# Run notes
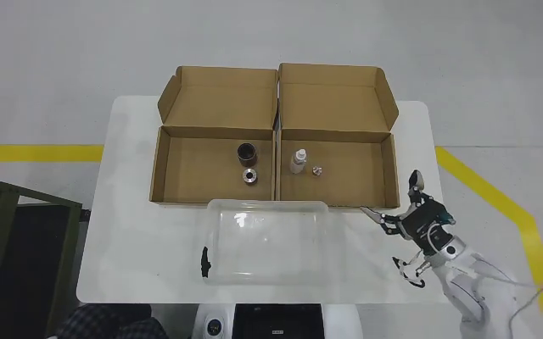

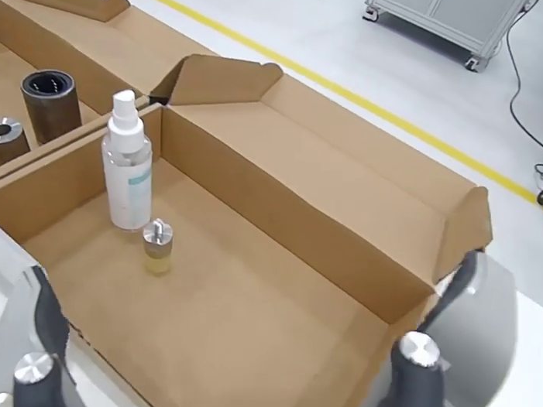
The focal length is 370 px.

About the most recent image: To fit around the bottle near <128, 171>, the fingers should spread 39 mm.
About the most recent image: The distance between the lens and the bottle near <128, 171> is 306 mm.
